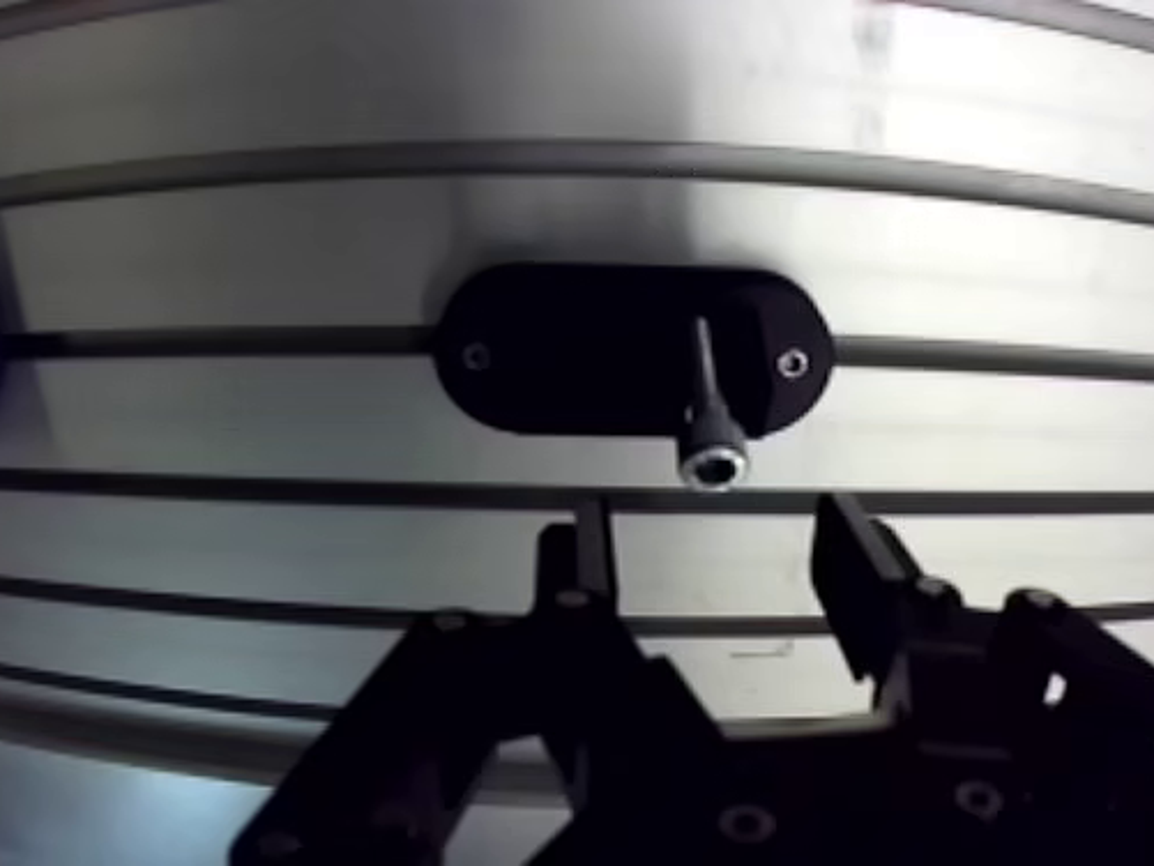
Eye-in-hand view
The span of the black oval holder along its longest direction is 106 mm.
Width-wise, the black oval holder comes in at 44 mm.
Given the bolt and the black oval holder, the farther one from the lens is the black oval holder.
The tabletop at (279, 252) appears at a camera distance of 225 mm.
